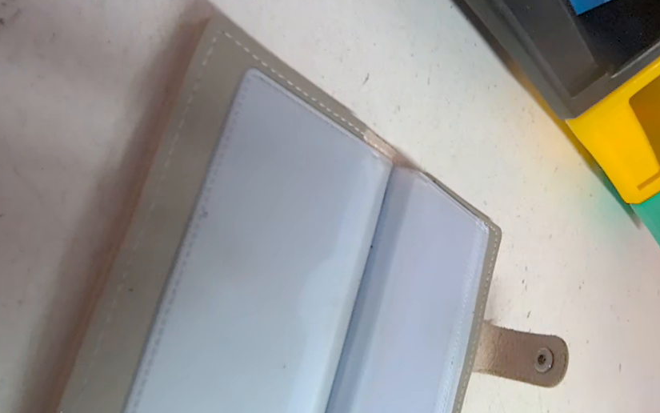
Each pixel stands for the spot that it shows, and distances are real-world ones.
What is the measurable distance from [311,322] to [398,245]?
38mm

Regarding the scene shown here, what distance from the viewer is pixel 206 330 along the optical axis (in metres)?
0.145

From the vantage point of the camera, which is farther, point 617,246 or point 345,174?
point 617,246

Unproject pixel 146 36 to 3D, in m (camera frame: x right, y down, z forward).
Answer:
(-0.037, -0.034, 0.130)

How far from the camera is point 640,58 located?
0.657 feet

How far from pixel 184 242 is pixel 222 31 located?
1.91 inches

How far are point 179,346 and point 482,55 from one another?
6.25 inches

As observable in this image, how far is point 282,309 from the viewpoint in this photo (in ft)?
0.524

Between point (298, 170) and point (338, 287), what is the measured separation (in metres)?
0.037

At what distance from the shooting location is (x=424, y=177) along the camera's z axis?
0.190 m

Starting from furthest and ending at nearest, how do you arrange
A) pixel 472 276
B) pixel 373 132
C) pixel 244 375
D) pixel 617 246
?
1. pixel 617 246
2. pixel 472 276
3. pixel 373 132
4. pixel 244 375

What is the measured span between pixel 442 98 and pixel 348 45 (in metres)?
0.052

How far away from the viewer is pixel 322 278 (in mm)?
167

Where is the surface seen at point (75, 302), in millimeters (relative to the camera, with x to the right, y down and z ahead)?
(-49, 18, 126)

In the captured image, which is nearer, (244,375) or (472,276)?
(244,375)

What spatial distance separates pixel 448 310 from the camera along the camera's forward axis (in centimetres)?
20.5

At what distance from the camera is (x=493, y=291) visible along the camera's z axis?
24.6 centimetres

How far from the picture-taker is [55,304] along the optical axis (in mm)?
124

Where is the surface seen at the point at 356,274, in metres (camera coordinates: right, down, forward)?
(0.010, 0.020, 0.176)

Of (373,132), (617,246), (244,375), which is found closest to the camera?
(244,375)

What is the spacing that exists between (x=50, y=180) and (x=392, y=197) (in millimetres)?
98

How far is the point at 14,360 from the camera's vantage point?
0.121 meters
